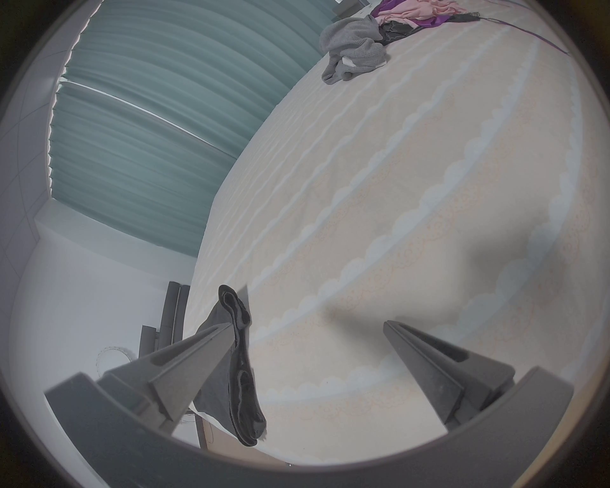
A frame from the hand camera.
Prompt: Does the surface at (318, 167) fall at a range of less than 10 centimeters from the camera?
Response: no

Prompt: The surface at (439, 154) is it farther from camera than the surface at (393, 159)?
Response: no

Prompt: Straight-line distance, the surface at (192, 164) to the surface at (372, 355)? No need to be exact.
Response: Roughly 189 centimeters in a straight line.

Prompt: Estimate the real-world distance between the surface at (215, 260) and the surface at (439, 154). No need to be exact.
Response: That's roughly 55 centimeters.

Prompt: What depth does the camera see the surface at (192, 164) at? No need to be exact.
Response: Somewhere near 133 centimeters.

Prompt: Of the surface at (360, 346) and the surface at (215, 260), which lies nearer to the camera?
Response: Pretty sure it's the surface at (360, 346).

